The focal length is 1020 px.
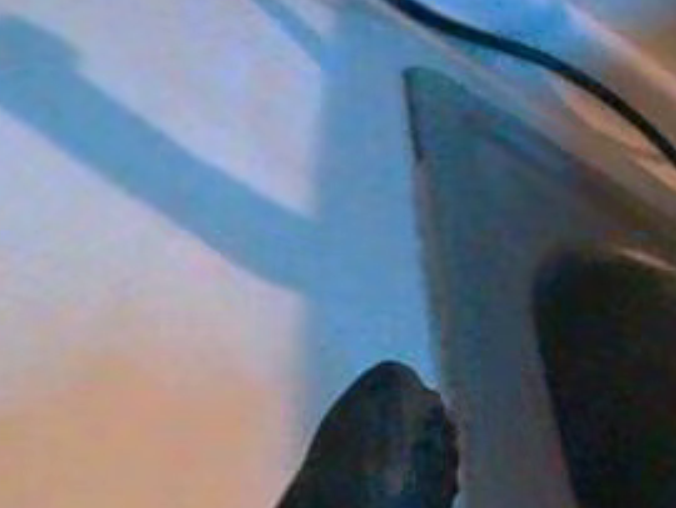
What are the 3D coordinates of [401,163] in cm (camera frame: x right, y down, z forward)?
(1.9, -2.5, 30.2)

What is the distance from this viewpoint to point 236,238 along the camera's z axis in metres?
0.225

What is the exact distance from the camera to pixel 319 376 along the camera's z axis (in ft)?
0.662

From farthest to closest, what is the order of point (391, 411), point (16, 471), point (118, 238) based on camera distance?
1. point (118, 238)
2. point (16, 471)
3. point (391, 411)

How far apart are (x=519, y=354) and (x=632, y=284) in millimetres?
99

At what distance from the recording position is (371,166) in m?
0.290

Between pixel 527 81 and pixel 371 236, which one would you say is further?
pixel 527 81

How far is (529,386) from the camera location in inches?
9.74

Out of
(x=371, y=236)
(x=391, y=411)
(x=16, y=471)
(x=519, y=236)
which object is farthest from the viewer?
(x=519, y=236)

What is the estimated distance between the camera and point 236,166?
0.247 m

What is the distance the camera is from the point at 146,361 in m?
0.179

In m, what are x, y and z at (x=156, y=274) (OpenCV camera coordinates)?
(-0.034, 0.005, 0.201)

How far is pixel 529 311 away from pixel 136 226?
117 millimetres

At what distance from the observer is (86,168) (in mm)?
214

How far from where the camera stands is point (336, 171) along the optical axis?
276 mm

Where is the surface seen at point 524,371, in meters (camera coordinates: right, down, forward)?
(0.047, 0.031, 0.253)

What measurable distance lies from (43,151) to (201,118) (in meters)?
0.052

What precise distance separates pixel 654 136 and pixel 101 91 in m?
0.274

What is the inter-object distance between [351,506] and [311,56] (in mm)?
256

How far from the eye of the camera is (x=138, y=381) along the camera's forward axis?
174mm

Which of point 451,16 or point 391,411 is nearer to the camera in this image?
point 391,411

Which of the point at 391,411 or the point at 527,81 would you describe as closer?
the point at 391,411

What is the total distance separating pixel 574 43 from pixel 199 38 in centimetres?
19.3
